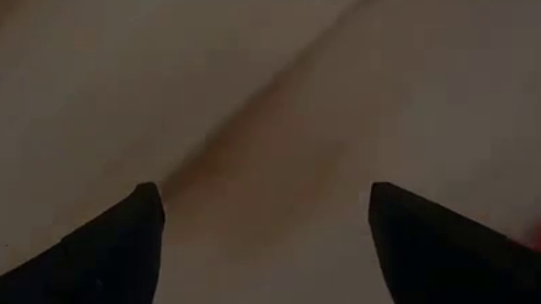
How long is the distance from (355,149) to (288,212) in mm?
30

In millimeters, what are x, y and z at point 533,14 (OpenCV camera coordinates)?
(85, -45, 148)

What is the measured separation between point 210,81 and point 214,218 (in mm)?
45

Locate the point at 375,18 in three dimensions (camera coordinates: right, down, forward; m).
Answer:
(0.033, -0.043, 0.143)

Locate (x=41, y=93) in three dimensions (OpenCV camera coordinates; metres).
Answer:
(-0.073, -0.018, 0.135)

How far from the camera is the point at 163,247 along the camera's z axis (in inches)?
5.73

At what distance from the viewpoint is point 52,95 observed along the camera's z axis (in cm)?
13.5

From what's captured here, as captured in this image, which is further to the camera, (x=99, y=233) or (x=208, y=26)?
(x=208, y=26)

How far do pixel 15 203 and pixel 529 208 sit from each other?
17.0 cm

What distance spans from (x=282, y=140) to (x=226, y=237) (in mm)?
37

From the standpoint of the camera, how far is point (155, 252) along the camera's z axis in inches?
3.71

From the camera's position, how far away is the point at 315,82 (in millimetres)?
144

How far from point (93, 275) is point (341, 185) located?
10.0 centimetres

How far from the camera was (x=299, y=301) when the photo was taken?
0.153 m

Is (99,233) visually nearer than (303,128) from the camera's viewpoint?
Yes

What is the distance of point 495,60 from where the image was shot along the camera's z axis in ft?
0.488

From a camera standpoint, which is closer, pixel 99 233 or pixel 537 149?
pixel 99 233

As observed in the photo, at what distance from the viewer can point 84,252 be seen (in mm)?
66

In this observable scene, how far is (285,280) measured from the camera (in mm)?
151

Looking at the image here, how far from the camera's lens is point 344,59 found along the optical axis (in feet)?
0.471

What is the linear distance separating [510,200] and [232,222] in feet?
0.305
